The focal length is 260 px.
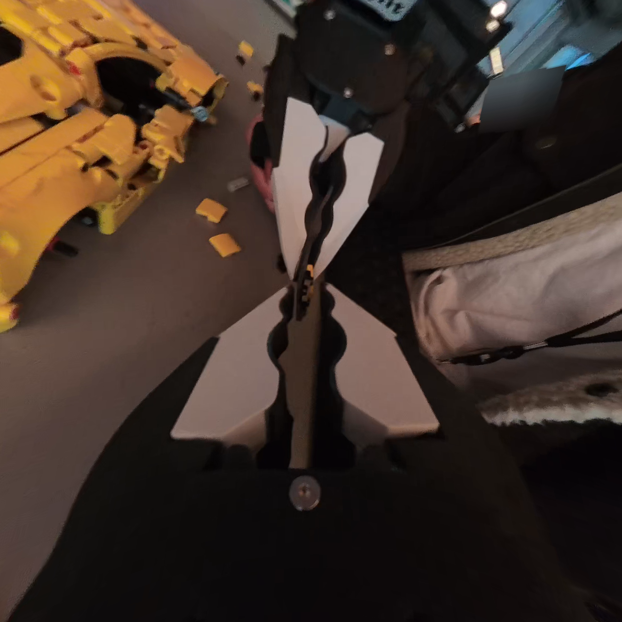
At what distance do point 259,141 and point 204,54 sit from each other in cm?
23.9

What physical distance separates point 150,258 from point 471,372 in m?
0.297

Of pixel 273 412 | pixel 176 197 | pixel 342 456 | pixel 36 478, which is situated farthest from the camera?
pixel 176 197

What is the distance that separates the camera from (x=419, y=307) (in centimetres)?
31.4

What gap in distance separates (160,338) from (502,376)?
286 millimetres

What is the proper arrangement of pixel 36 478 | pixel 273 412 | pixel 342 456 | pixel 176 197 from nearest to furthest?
pixel 273 412, pixel 36 478, pixel 342 456, pixel 176 197

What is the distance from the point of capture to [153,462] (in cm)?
5.8

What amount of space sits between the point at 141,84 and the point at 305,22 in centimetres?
10.4

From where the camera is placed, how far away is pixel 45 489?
0.096m

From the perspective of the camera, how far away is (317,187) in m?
0.261

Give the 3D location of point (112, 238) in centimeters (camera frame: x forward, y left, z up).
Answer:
(14.9, 11.4, 4.1)

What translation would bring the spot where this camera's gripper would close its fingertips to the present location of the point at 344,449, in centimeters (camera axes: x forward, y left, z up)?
(0.0, -2.0, -9.6)

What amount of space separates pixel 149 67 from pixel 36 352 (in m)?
0.180

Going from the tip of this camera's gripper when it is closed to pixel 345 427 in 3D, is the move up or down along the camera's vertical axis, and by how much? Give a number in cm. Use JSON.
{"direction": "down", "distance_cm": 4.7}

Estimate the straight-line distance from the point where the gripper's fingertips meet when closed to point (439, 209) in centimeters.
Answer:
26.6

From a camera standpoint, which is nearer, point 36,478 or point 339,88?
point 36,478

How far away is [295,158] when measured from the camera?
150 millimetres

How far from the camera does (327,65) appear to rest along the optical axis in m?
0.149

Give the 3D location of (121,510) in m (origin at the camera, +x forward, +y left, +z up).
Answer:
(0.050, 0.037, -0.039)

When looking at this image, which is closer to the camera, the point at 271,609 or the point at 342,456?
the point at 271,609

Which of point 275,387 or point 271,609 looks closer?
point 271,609

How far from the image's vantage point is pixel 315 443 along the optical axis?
16.1 cm

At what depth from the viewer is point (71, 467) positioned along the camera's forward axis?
102 millimetres

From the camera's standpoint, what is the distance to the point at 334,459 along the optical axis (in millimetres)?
151

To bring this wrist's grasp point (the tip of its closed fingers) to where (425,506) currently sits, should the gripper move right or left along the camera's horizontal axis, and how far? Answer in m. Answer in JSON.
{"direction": "right", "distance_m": 0.021}

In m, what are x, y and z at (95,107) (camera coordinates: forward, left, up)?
(0.125, 0.103, 0.097)

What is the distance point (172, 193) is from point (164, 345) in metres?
0.115
